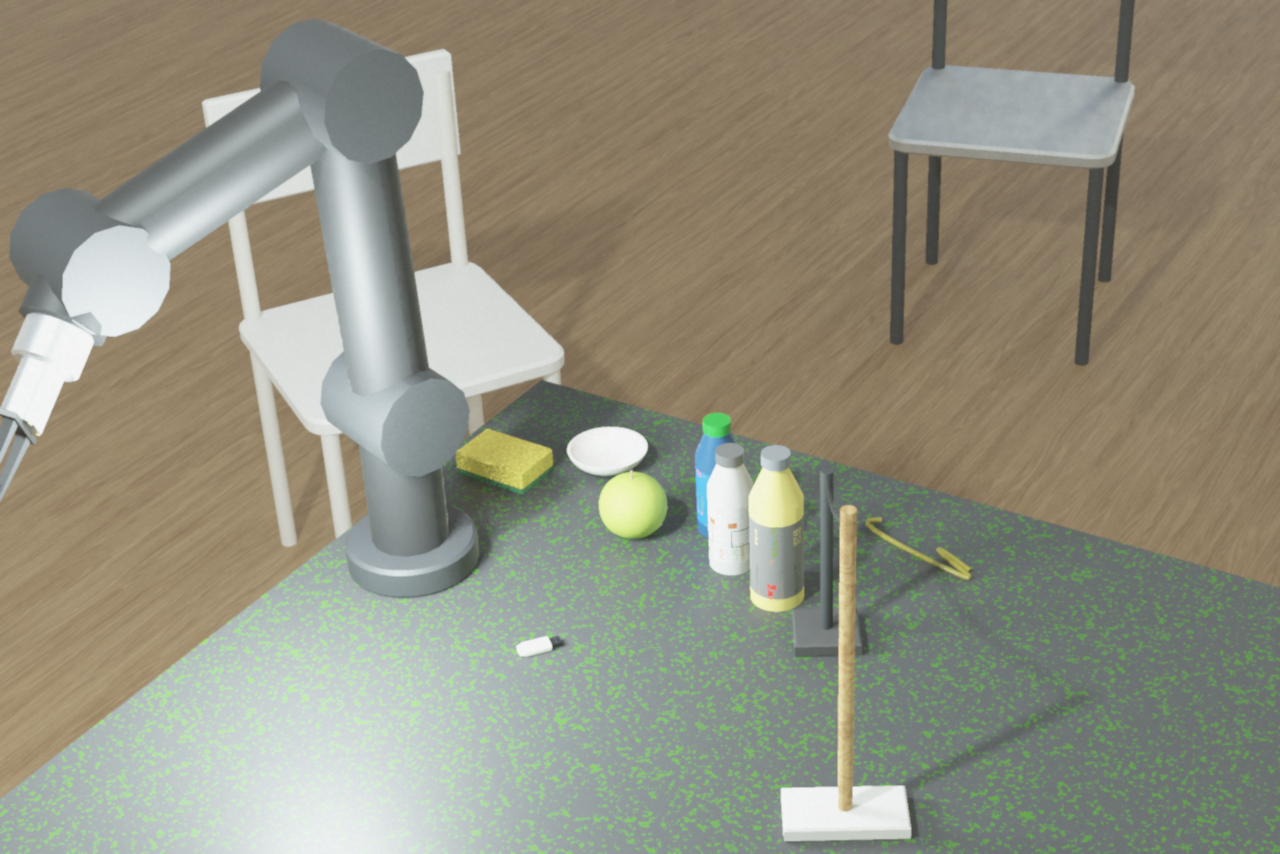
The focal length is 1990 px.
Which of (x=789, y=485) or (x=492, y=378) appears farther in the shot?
(x=492, y=378)

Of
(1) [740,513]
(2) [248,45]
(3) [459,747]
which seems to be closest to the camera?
(3) [459,747]

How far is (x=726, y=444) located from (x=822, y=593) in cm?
20.0

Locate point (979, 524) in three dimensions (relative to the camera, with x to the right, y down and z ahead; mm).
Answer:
(376, 108, 2207)

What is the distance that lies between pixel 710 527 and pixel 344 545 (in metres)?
0.417

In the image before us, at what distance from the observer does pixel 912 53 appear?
18.296 feet

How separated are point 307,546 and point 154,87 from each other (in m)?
2.451

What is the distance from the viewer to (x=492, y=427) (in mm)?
2433

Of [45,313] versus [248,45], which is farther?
[248,45]

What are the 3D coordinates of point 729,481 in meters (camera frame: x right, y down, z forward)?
(0.094, 0.057, 2.091)

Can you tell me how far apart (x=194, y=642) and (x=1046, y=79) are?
81.84 inches

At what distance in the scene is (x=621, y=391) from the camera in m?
4.028

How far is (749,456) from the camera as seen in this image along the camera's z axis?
92.50 inches

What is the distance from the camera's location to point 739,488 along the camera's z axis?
2.094 metres

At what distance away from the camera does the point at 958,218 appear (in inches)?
183.07

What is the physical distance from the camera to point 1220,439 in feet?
12.375

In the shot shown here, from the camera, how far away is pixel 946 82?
414.9cm
